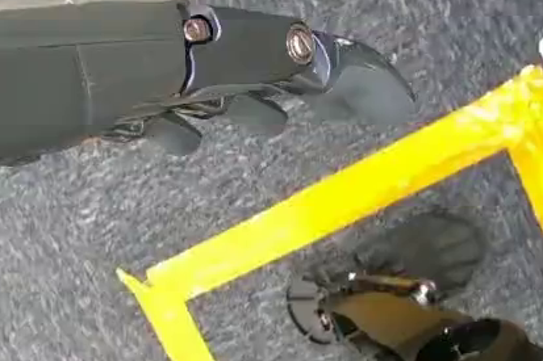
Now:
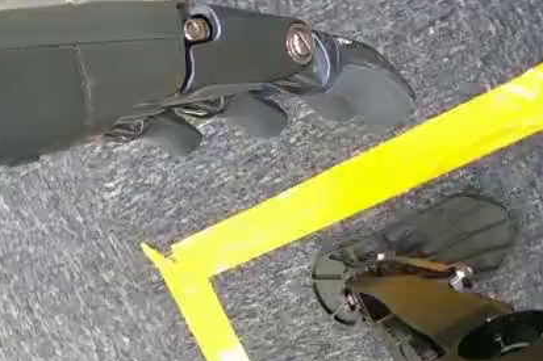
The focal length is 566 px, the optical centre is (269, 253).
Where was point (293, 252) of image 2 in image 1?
[267, 274]
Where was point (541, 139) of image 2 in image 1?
[502, 159]
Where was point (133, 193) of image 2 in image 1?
[108, 219]
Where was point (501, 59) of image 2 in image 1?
[461, 83]
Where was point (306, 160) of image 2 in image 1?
[278, 184]
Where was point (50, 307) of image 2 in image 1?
[26, 336]
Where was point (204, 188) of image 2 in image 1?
[178, 213]
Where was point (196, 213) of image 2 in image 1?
[171, 237]
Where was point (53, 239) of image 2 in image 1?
[28, 267]
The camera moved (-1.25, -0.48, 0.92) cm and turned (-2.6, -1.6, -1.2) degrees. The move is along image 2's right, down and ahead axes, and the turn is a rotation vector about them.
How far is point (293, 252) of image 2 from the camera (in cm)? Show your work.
In image 1: (267, 274)
Lens distortion: small
Without the rotation = (267, 274) rotated by (2.6, 1.6, 1.2) degrees = (283, 248)
Shift in x = 283 − 293 = -10 px
Pixels from centre = 283 − 269 = 14 px
Depth = (focal length × move right − pixels from centre × move ahead) / shift = (566 × (-1.25) − 14 × 0.92) / (-10) = (-707.5 − 12.88) / (-10) = -720.38 / (-10) = 72.0 cm
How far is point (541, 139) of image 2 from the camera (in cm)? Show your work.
In image 1: (502, 159)
Lens distortion: small
Without the rotation = (502, 159) rotated by (2.6, 1.6, 1.2) degrees = (525, 136)
Shift in x = 525 − 541 = -16 px
Pixels from centre = 525 − 269 = 256 px
Depth = (focal length × move right − pixels from centre × move ahead) / shift = (566 × (-1.25) − 256 × 0.92) / (-16) = (-707.5 − 235.52) / (-16) = -943.02 / (-16) = 58.9 cm
